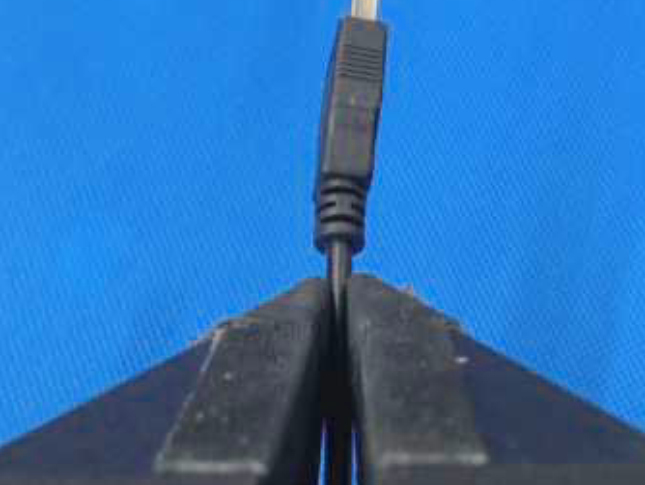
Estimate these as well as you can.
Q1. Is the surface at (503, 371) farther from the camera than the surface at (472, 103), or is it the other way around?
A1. The surface at (472, 103).

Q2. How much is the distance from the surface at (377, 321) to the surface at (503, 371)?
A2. 0.7 inches.

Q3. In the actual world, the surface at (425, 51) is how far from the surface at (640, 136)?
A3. 1.9 inches.

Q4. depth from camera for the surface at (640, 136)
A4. 10.4 inches.

